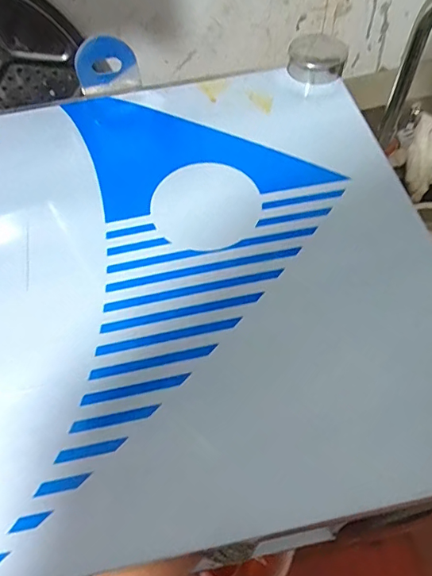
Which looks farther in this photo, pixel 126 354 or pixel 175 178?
pixel 175 178

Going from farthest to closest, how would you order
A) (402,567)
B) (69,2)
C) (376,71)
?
(402,567), (376,71), (69,2)

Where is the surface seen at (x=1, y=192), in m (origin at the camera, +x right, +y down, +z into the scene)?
(-0.127, -0.056, 0.272)

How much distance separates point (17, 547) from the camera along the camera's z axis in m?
0.173

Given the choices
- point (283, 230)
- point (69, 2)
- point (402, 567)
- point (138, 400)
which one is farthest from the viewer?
point (402, 567)

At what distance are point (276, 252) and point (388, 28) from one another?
0.635m

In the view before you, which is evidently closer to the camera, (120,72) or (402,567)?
(120,72)

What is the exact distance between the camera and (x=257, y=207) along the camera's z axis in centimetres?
25.1

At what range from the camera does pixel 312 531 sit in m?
0.170

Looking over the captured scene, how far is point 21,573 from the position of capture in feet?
0.552

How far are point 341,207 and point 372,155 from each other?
4.3 centimetres

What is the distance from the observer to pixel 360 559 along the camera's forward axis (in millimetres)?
1204

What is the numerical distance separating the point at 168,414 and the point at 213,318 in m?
0.049

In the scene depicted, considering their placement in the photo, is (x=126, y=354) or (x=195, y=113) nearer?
(x=126, y=354)

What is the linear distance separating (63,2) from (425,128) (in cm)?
58.5

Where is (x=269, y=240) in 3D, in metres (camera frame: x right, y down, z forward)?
(0.028, -0.025, 0.240)

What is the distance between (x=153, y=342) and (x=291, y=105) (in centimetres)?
18.3

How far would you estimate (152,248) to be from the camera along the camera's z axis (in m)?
0.240

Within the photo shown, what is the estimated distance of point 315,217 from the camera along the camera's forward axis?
9.78 inches

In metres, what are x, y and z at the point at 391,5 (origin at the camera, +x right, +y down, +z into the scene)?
(0.254, -0.408, 0.666)

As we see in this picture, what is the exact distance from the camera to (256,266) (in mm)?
232

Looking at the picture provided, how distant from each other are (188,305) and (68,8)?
1.669 ft

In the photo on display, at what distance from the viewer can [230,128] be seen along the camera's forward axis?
0.287 metres
